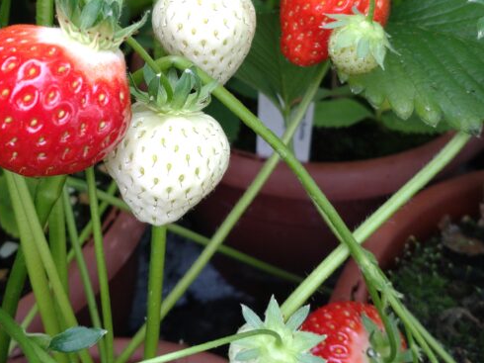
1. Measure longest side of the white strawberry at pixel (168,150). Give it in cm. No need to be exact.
4 centimetres.
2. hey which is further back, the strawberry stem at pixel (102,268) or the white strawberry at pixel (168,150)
The strawberry stem.
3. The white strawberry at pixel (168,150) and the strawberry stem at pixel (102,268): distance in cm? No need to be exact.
7 centimetres.
